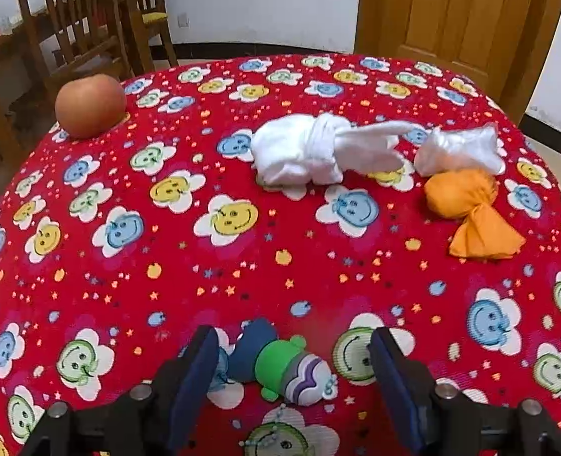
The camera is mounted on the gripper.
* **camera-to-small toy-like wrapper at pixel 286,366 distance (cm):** 10.7
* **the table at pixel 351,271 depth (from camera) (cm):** 15.2
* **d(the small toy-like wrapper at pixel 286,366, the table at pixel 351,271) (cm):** 6.4
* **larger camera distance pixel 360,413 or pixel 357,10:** pixel 357,10
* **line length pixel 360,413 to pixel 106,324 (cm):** 13.3
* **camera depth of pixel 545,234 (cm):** 16.0
